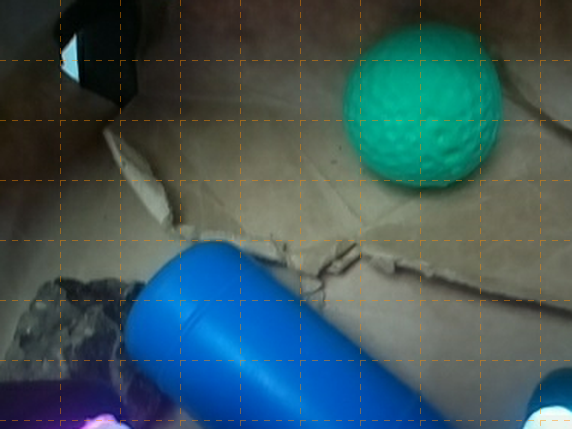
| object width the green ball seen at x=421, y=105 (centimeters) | 4 |
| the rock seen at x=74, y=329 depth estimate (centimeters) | 10 |
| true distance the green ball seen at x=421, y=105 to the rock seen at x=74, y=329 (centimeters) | 9 |
